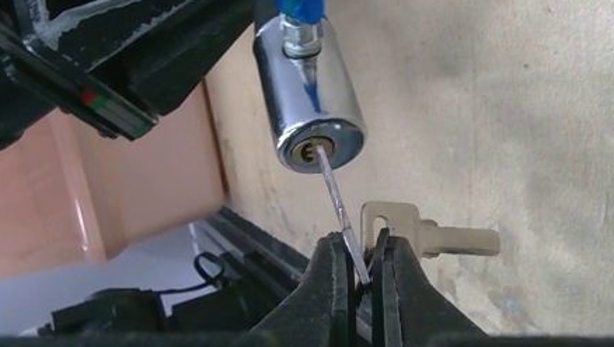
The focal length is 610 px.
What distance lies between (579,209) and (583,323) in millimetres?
33

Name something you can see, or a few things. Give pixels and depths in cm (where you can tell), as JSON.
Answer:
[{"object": "chrome lock barrel", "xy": [311, 101], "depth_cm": 15.7}, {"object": "key", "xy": [334, 192]}]

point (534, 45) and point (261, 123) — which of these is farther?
point (261, 123)

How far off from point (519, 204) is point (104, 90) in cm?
14.2

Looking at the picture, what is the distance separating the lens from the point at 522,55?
0.15 meters

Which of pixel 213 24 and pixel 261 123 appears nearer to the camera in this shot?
pixel 213 24

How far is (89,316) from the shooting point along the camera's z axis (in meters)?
0.46

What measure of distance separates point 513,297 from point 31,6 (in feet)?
0.58

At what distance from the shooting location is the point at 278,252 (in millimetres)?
444

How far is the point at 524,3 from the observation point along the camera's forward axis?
146mm

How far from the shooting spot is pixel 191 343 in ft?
0.12

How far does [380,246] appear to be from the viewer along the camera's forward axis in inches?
5.17

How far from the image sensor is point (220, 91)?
0.48 m

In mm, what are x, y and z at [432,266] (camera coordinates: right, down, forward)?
(48, 35, 229)

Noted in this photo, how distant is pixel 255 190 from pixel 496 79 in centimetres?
30.9

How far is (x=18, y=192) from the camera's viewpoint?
0.48 metres

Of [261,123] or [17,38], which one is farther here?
[261,123]

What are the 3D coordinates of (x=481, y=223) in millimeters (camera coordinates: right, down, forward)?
(56, 16, 191)
